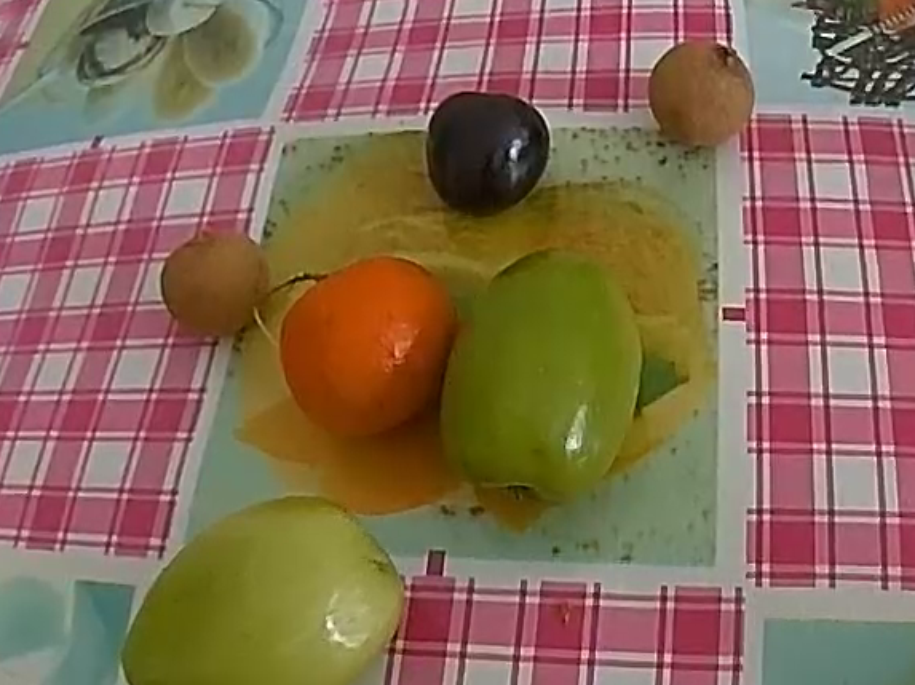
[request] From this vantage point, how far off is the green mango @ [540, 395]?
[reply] About 6.8 inches from the camera.
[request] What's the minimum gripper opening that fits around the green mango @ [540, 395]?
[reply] Around 1.4 inches, I'd say.
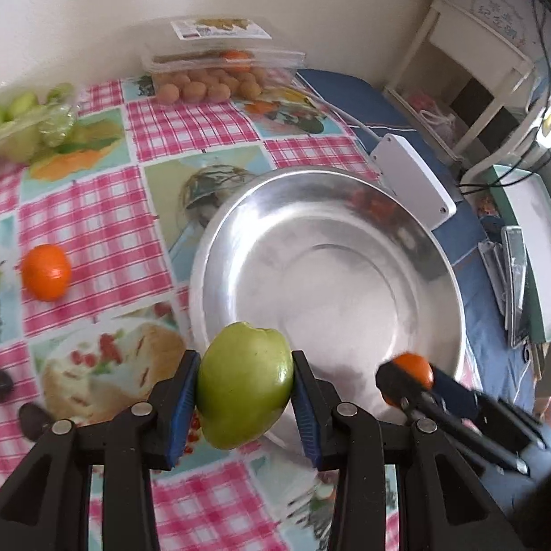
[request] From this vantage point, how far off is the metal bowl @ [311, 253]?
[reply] About 8.4 inches from the camera.
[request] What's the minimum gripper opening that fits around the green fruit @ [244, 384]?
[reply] Around 1.4 inches, I'd say.
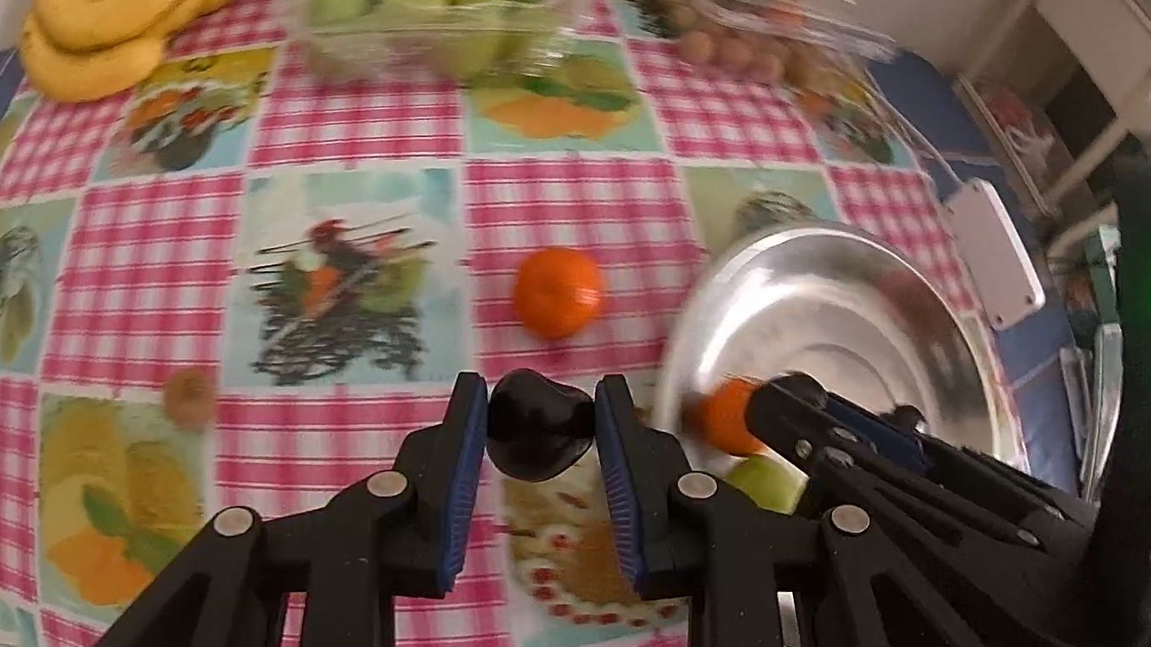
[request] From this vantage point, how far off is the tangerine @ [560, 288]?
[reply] About 8.2 inches from the camera.
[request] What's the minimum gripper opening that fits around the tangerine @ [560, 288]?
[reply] Around 1.5 inches, I'd say.
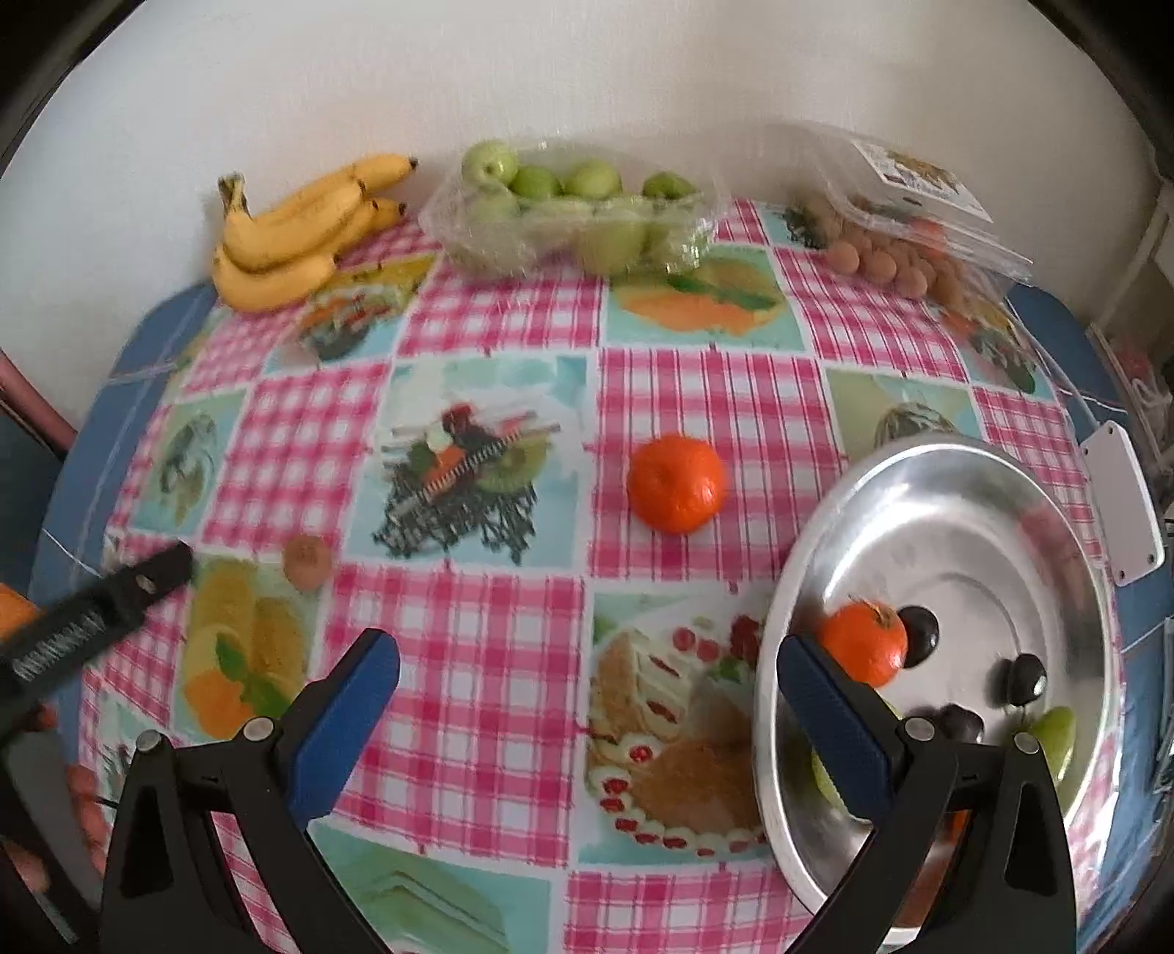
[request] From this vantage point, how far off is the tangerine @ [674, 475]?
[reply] About 6.4 inches from the camera.
